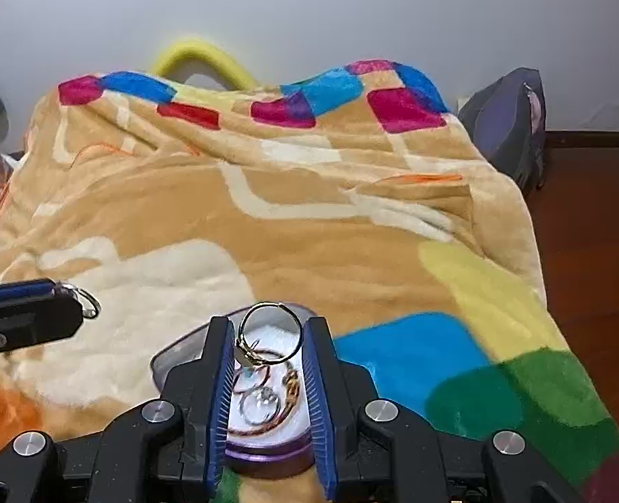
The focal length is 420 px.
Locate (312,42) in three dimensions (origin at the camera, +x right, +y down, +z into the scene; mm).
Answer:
(25, -701, 1296)

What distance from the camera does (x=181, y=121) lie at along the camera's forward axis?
2.015ft

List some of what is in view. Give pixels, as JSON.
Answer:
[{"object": "gold hoop", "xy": [270, 330]}]

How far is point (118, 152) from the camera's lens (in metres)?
0.576

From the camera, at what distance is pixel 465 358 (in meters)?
0.242

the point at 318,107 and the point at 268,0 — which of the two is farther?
the point at 268,0

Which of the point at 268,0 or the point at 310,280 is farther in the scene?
the point at 268,0

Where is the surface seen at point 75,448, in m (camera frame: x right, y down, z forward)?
(-0.044, 0.040, 0.067)

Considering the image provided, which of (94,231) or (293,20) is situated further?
(293,20)

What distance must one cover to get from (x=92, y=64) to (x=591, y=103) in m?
2.018

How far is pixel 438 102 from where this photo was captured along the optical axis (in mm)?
646

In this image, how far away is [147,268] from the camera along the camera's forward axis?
329 millimetres

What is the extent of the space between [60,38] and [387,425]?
169.7 centimetres

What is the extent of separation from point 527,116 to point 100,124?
1209 millimetres

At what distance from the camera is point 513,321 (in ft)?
0.875

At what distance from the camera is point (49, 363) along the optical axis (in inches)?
10.03

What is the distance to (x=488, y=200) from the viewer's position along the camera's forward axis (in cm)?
46.5

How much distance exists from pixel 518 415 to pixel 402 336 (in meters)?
0.091
